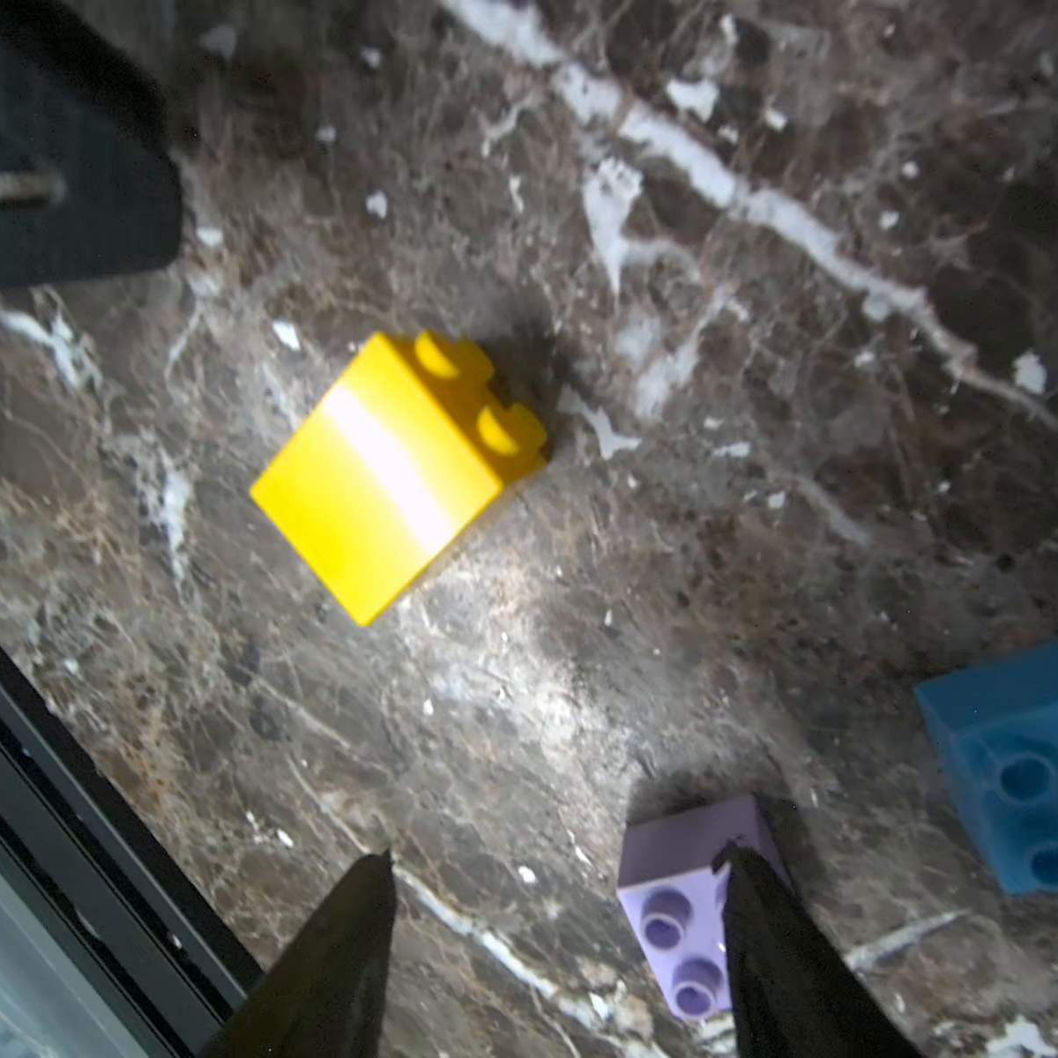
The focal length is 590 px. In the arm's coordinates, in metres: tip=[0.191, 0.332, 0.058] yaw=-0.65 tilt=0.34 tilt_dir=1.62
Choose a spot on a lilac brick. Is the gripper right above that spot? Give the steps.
Lilac brick: at (671, 894)
Spot straight below the gripper: (596, 733)
Gap right in the picture ~ 0.019 m
Gap up in the picture ~ -0.022 m
Picture right, in the arm's axes = (cos(yaw), sin(yaw)) = (cos(-0.65), sin(-0.65)) = (0.796, -0.605)
Picture up, in the arm's axes = (-sin(yaw), cos(yaw)) = (0.605, 0.796)
Move = gap right * picture right + gap up * picture up = 0.019 * (0.796, -0.605) + (-0.022) * (0.605, 0.796) = (0.002, -0.029) m
Goal = tip + move = (0.191, 0.332) + (0.002, -0.029) = (0.193, 0.303) m
Length of the move = sqrt(0.002**2 + (-0.029)**2) = 0.029 m
Lined up (within 0.02 m)? 0.029 >= 0.02, so no
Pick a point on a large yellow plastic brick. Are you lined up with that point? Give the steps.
Large yellow plastic brick: at (406, 450)
Spot straight below the gripper: (596, 733)
Gap right in the picture ~ -0.028 m
Gap up in the picture ~ 0.063 m
Picture right, in the arm's axes = (cos(yaw), sin(yaw)) = (cos(-0.65), sin(-0.65)) = (0.796, -0.605)
Picture up, in the arm's axes = (-sin(yaw), cos(yaw)) = (0.605, 0.796)
Move = gap right * picture right + gap up * picture up = -0.028 * (0.796, -0.605) + 0.063 * (0.605, 0.796) = (0.016, 0.067) m
Goal = tip + move = (0.191, 0.332) + (0.016, 0.067) = (0.207, 0.399) m
Length of the move = sqrt(0.016**2 + 0.067**2) = 0.069 m
Lined up (within 0.02 m)? 0.069 >= 0.02, so no
